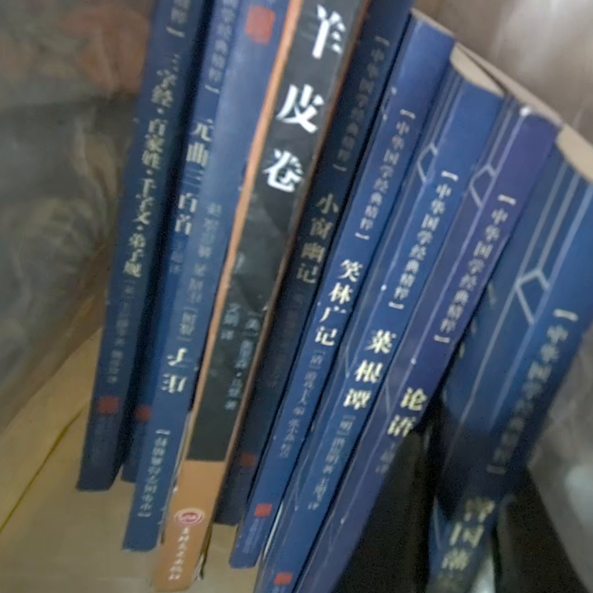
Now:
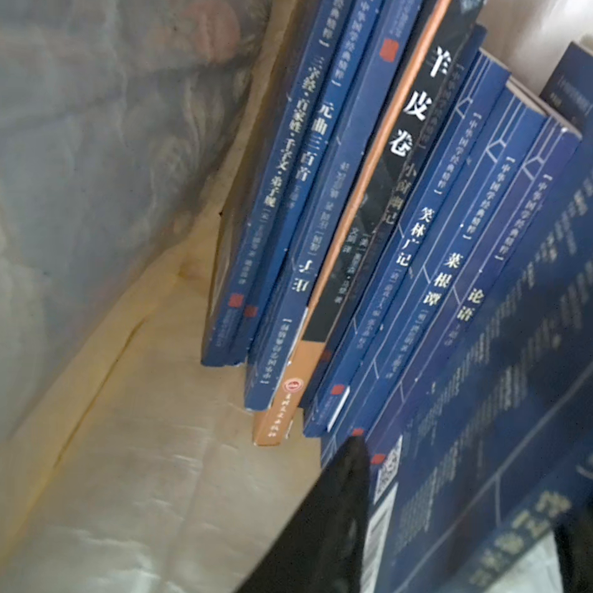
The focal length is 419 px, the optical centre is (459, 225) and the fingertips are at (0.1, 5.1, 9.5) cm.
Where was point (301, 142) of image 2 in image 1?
[170, 180]
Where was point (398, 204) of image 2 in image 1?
[319, 254]
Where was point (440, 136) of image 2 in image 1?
[365, 151]
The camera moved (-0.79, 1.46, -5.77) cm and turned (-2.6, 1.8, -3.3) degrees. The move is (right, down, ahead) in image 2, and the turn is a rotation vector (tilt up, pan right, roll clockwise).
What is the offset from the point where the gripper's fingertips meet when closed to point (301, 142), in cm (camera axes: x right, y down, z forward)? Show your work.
Match in image 1: (170, 180)
Lens distortion: small
Without the rotation = (170, 180) rotated by (2.6, -1.8, 3.3) degrees = (152, 142)
Disparity in x = 152 - 301 = -149 px
Pixels from centre = 152 - 459 = -307 px
Depth = (focal length · move right - pixels from centre · move ahead) / disparity = (419 · (-0.79) - (-307) · (-5.77)) / (-149) = (-331.01 - 1771.39) / (-149) = -2102.4 / (-149) = 14.1 cm
Right of the camera ≈ -5.3 cm
Down from the camera ≈ -2.6 cm
From the fingertips = (right, down, depth) - fingertips = (-5.3, -2.6, 14.1) - (0.1, 5.1, 9.5) = (-5.4, -7.7, 4.6) cm
Between the fingers? no
